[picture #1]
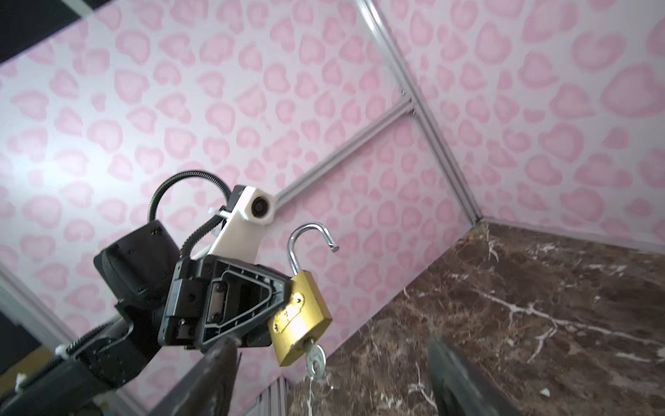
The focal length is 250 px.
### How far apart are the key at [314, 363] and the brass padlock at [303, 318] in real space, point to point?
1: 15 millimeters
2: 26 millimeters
2

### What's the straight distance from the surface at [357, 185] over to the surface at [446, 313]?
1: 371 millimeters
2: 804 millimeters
1

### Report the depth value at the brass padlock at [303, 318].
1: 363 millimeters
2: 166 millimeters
2

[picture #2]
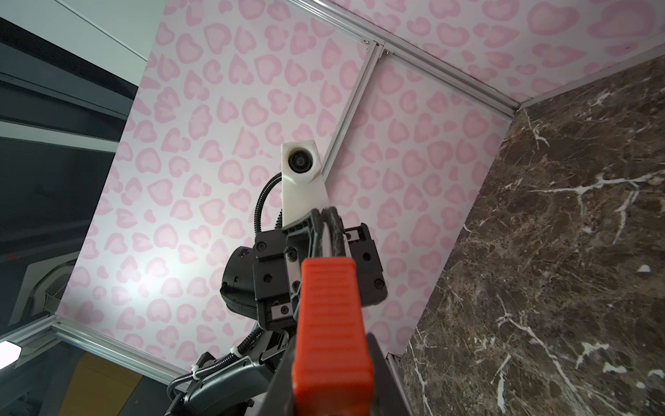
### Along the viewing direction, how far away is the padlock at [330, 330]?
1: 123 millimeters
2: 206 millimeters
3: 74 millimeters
3

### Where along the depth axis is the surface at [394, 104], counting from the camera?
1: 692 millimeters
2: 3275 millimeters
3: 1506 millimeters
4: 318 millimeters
1

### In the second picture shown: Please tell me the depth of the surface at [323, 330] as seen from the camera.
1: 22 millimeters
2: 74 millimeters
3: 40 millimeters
2

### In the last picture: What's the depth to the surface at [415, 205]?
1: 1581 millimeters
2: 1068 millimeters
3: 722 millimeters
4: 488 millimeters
3

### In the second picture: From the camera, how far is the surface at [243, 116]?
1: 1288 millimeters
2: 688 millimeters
2

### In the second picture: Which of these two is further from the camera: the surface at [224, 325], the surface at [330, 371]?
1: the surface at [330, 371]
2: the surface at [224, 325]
2

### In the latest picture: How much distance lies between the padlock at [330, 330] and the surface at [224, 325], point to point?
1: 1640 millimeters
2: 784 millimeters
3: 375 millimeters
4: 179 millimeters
2

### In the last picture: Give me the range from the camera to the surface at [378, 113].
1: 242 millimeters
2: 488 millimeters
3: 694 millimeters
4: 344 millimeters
3

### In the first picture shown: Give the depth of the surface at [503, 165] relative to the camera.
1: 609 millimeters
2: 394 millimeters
1

